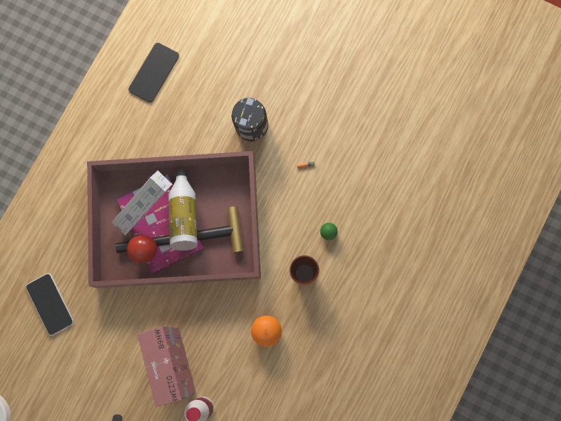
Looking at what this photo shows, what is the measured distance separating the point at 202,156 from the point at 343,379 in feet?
2.054

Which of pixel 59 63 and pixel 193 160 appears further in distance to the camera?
pixel 59 63

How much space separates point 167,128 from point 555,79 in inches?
38.40

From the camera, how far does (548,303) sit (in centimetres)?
267.7

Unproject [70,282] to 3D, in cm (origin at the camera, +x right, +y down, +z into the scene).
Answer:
(-51.3, 17.6, 184.7)

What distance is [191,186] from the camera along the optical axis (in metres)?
1.872

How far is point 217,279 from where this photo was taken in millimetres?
1782

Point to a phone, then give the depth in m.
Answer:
(50, 304), 1.831 m

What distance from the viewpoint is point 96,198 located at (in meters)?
1.843

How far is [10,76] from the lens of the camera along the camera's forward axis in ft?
9.500

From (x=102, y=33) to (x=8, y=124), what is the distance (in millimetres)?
498

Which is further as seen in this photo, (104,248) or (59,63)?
(59,63)

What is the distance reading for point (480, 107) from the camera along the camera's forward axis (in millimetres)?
1879

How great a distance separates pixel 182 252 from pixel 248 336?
0.257 m

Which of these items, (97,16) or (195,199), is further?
(97,16)

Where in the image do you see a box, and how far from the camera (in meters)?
(166, 365), 1.600 meters

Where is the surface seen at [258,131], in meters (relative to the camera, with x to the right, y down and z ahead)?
(-0.053, -0.189, 1.812)

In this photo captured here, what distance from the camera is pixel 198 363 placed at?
1.803m

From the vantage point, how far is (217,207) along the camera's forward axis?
1860 millimetres
